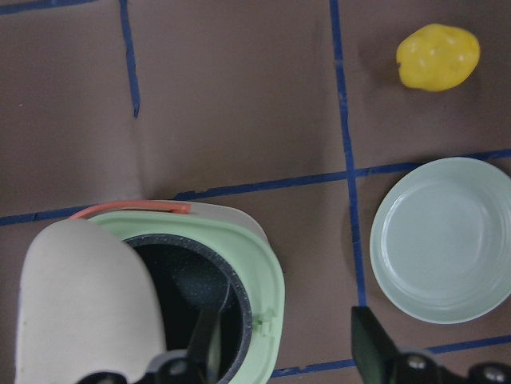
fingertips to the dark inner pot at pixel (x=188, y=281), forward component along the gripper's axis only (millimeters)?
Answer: 188
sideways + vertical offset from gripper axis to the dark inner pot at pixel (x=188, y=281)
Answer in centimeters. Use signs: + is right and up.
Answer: [-7.9, -4.4]
